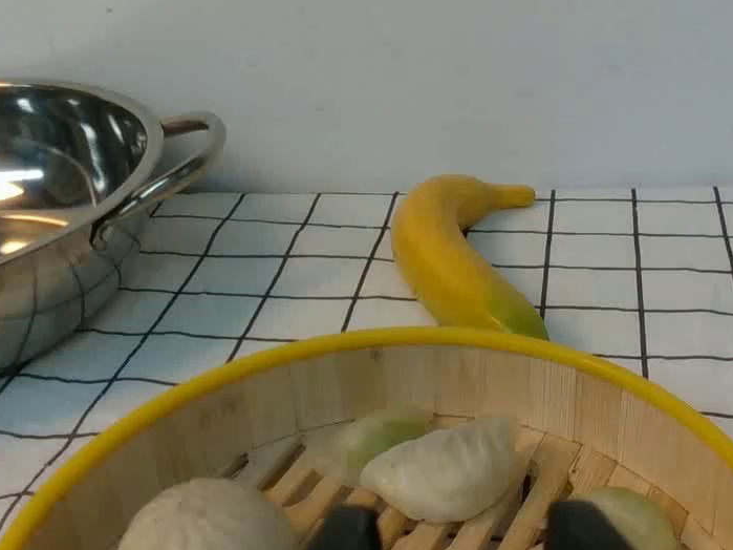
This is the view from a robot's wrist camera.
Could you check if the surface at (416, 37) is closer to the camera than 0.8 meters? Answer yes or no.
yes
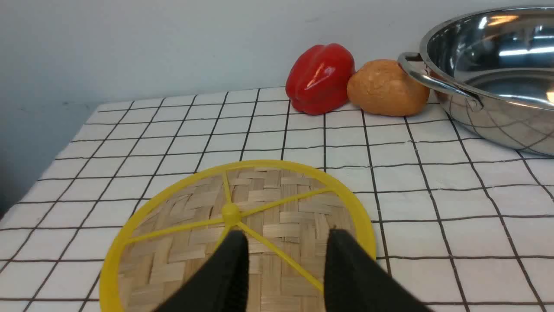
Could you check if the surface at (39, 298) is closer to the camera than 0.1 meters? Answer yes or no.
no
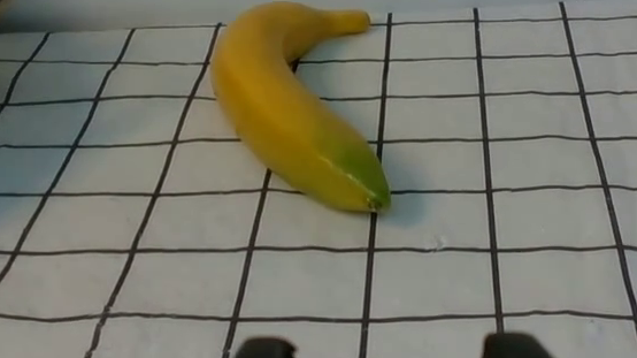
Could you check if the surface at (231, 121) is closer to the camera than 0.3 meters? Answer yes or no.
no
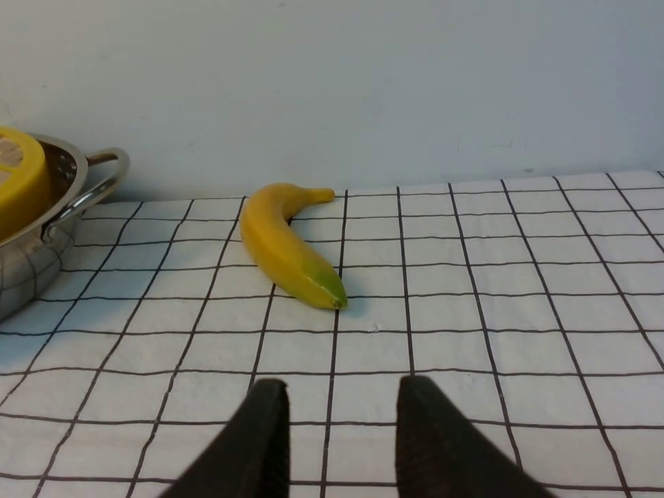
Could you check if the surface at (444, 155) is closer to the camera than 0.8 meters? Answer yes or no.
yes
